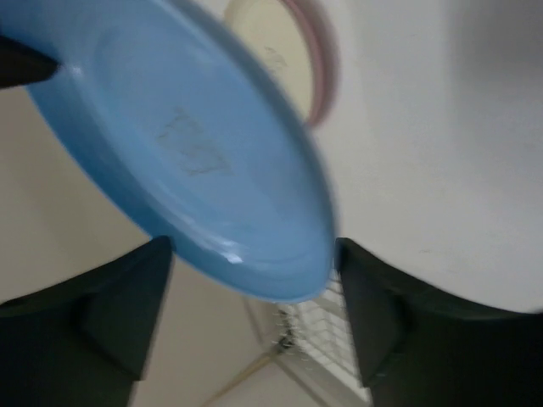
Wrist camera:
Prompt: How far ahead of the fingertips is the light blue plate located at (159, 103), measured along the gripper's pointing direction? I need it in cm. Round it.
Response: The forward offset of the light blue plate from the gripper's fingertips along the gripper's pointing direction is 7 cm.

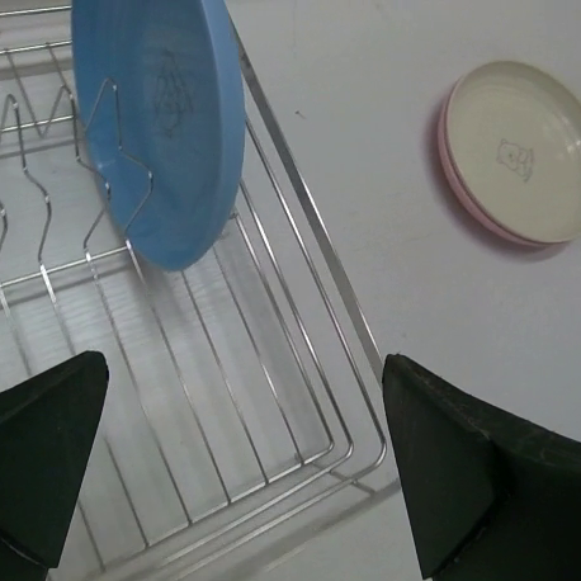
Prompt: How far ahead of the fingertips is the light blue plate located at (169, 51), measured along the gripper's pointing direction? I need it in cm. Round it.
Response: The forward offset of the light blue plate from the gripper's fingertips along the gripper's pointing direction is 20 cm.

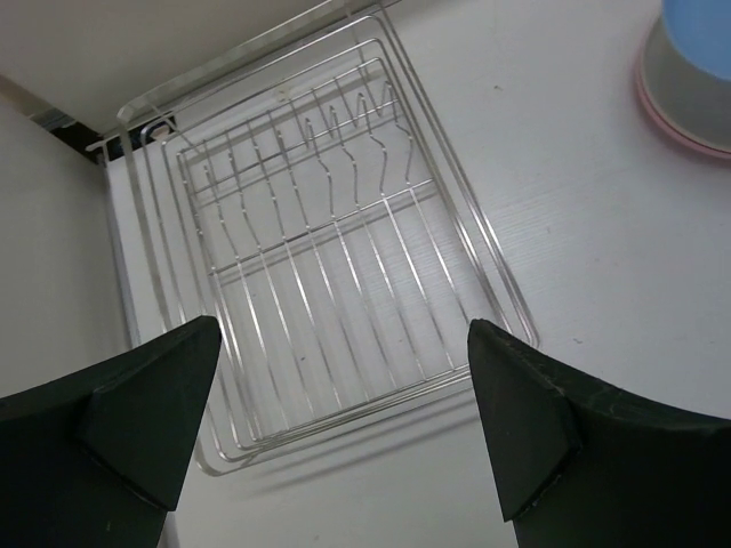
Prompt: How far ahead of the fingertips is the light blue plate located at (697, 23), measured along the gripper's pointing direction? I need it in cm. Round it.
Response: The forward offset of the light blue plate from the gripper's fingertips along the gripper's pointing direction is 32 cm.

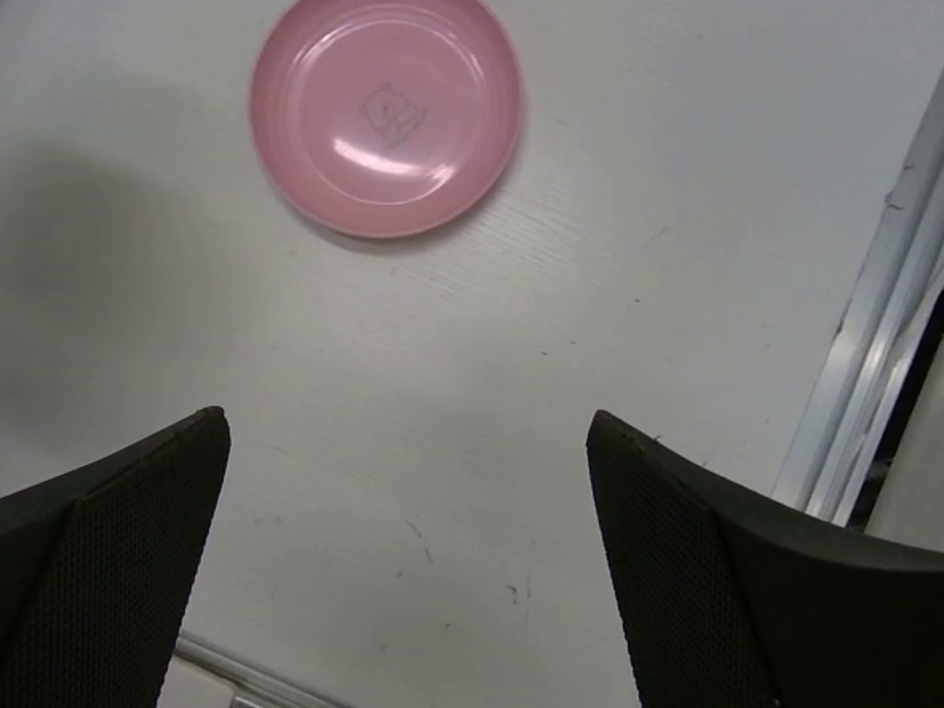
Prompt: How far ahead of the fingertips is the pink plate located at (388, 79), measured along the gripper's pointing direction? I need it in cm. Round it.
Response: The forward offset of the pink plate from the gripper's fingertips along the gripper's pointing direction is 38 cm.

